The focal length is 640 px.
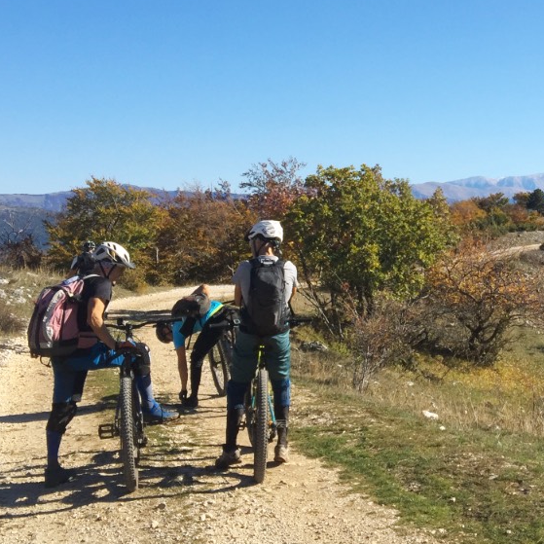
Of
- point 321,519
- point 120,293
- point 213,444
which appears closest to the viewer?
point 321,519

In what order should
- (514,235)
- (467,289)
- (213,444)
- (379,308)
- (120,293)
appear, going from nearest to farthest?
1. (213,444)
2. (379,308)
3. (467,289)
4. (120,293)
5. (514,235)

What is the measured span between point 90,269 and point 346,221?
1156cm

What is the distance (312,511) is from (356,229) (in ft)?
41.6

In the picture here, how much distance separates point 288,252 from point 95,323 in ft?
44.6

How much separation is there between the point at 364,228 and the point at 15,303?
937cm

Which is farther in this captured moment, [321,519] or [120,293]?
[120,293]

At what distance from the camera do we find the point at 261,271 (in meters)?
4.87

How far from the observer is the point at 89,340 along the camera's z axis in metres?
5.14

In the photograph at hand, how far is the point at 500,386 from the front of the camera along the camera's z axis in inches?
661

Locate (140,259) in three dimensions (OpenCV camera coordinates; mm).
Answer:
(-6683, -645, 32523)

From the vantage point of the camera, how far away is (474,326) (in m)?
20.4

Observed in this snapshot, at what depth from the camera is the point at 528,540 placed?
400 cm

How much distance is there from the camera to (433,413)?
8.32m

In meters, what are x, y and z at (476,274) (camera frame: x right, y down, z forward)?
(6.51, 0.09, 20.37)

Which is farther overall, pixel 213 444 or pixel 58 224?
pixel 58 224

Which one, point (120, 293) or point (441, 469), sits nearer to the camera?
point (441, 469)

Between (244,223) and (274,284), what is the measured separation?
26363mm

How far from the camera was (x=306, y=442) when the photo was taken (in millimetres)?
6231

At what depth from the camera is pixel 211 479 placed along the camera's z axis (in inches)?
207

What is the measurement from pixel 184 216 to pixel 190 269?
5.54m

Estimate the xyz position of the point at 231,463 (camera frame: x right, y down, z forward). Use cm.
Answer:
(-35, 163, 544)

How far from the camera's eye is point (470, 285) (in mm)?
20118
